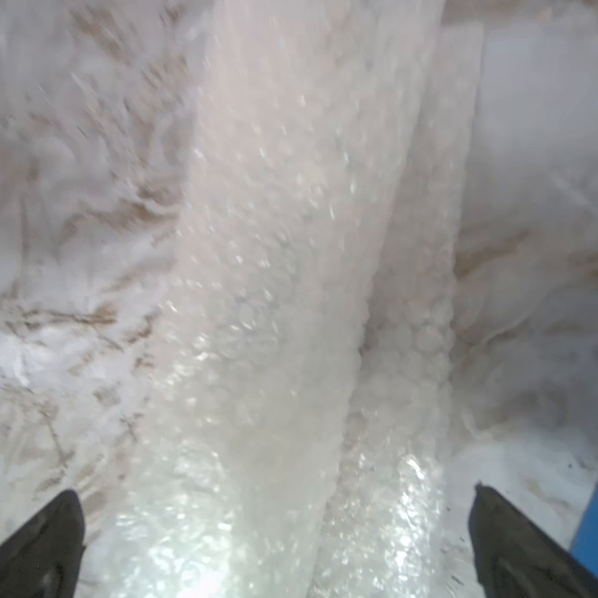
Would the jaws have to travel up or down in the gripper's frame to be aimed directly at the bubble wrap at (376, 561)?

down

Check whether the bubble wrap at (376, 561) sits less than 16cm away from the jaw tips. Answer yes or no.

yes

